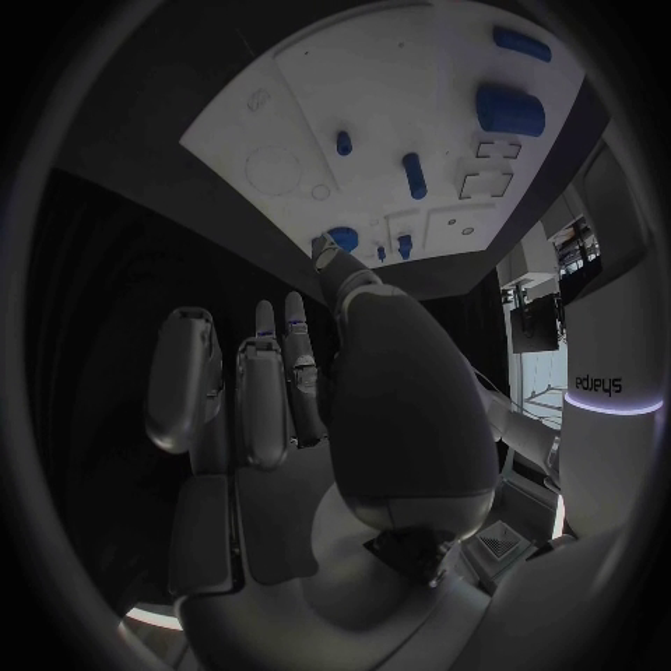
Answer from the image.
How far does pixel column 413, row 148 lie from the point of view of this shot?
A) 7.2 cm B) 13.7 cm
B
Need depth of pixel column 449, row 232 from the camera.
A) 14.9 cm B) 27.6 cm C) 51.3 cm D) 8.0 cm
B
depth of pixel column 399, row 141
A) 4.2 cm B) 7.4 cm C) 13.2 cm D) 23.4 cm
C
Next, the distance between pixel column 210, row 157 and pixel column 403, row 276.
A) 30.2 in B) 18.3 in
B
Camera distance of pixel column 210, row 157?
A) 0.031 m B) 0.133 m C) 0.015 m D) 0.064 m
B
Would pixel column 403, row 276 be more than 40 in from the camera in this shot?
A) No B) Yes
A
